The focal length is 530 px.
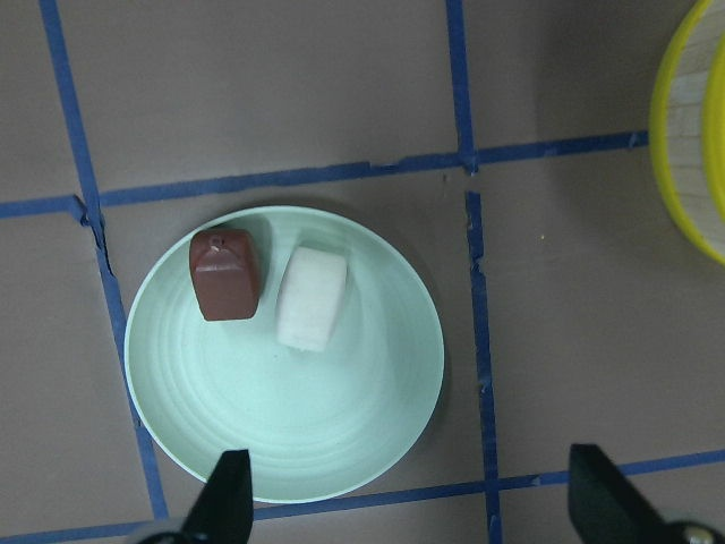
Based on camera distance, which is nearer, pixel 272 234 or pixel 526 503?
pixel 272 234

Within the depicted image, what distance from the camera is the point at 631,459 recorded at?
359 mm

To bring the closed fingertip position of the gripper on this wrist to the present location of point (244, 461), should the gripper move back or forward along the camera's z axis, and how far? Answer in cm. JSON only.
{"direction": "back", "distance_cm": 2.1}

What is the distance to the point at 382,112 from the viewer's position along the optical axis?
0.934ft

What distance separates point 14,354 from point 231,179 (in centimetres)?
16.7

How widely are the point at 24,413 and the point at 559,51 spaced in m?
0.374

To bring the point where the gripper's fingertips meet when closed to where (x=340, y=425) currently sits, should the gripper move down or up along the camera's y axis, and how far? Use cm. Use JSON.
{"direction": "down", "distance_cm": 3.9}

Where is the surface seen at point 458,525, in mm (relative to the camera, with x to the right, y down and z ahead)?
(65, 175, 367)

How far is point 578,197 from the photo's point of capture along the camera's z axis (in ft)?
0.986

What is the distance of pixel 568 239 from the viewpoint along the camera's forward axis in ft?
1.008

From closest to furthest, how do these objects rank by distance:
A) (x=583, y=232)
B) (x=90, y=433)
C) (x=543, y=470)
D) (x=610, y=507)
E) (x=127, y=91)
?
(x=610, y=507), (x=127, y=91), (x=583, y=232), (x=90, y=433), (x=543, y=470)

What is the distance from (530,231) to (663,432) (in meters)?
0.173

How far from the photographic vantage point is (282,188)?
0.977 feet

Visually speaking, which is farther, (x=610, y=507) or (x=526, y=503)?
(x=526, y=503)

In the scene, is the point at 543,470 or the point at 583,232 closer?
the point at 583,232

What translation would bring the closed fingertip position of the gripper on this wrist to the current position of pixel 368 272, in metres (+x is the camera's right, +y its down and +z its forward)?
(-0.011, -0.058, 0.140)

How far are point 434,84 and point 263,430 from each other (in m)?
0.234

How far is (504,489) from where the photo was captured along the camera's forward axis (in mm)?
359

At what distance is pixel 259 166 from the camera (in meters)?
0.294

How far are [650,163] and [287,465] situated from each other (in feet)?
0.940

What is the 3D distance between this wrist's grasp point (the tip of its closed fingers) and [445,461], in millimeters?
209

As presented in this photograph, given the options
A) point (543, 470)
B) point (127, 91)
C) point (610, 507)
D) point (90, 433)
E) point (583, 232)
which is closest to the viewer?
point (610, 507)

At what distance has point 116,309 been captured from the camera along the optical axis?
0.314 meters

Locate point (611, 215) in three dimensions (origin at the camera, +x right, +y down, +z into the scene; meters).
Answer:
(0.142, -0.034, 0.304)

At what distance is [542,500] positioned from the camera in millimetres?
362

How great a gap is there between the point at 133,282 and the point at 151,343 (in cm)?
3.9

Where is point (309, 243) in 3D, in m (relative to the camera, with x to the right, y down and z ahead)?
(-0.032, -0.018, 0.301)
